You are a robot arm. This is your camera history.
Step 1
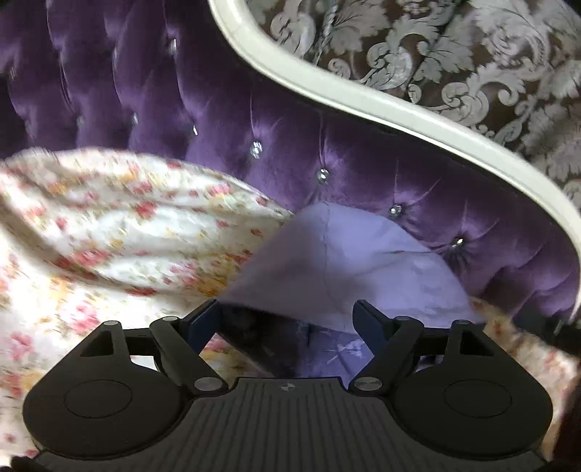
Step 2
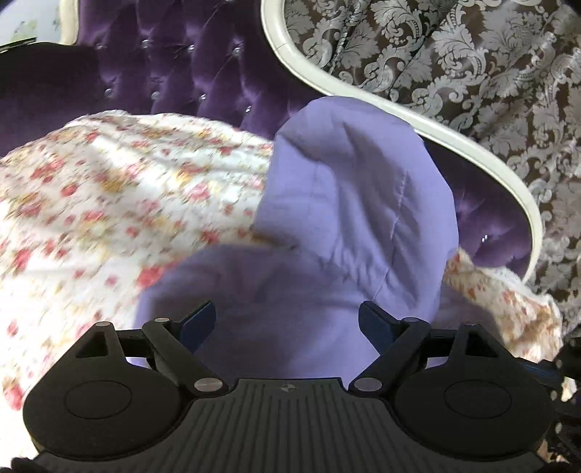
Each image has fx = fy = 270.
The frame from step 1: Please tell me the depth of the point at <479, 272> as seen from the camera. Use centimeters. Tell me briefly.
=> Around 29.1 centimetres.
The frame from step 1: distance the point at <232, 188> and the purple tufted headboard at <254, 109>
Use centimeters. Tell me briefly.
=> 10.1 centimetres or so.
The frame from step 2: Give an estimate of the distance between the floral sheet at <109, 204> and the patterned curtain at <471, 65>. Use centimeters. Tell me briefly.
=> 56.9 centimetres or so.
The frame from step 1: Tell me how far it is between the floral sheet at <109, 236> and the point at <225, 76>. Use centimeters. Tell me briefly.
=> I get 22.8 centimetres.
